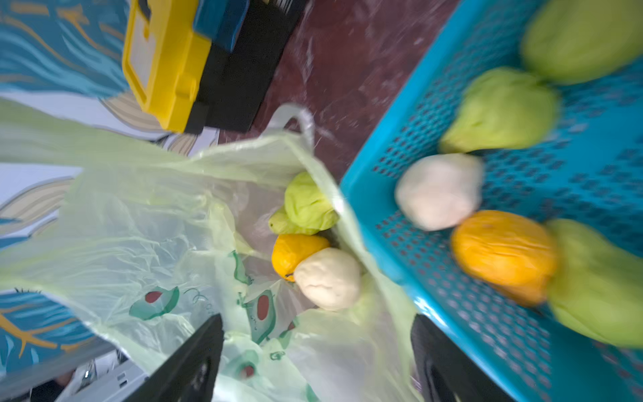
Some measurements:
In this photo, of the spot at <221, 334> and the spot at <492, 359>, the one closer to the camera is the spot at <221, 334>.
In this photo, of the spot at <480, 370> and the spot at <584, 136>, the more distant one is the spot at <584, 136>.
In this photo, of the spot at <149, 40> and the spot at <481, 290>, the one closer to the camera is the spot at <481, 290>.
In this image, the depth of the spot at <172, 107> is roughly 13 in.
